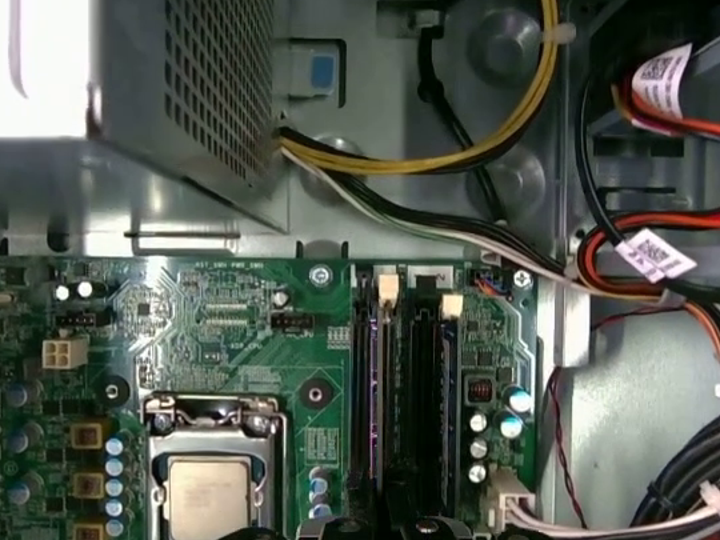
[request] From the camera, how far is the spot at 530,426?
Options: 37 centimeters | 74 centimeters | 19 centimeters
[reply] 19 centimeters
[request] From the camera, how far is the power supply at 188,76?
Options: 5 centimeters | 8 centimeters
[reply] 8 centimeters
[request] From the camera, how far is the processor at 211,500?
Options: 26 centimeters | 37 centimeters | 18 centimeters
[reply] 18 centimeters
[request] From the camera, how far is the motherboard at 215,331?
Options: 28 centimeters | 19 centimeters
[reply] 19 centimeters
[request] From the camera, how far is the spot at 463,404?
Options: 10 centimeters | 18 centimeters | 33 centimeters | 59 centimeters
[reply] 18 centimeters
